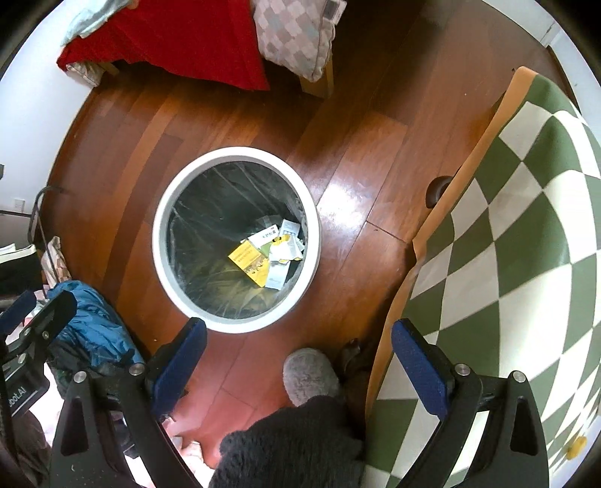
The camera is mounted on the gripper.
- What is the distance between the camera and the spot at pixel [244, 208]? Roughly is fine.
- Its depth is about 45 cm.
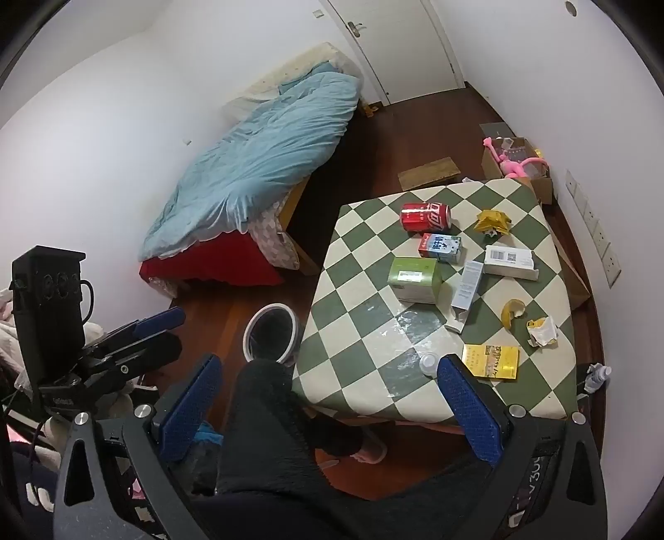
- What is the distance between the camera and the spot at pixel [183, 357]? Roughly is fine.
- Its depth is about 149 cm.
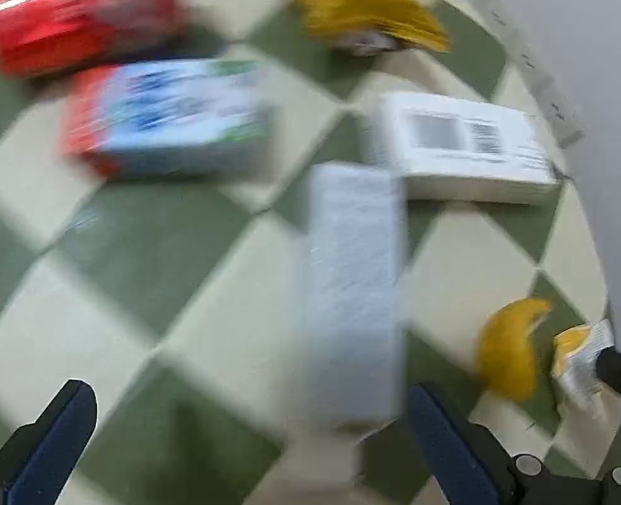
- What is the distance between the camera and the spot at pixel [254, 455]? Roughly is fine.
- Its depth is about 15 cm.
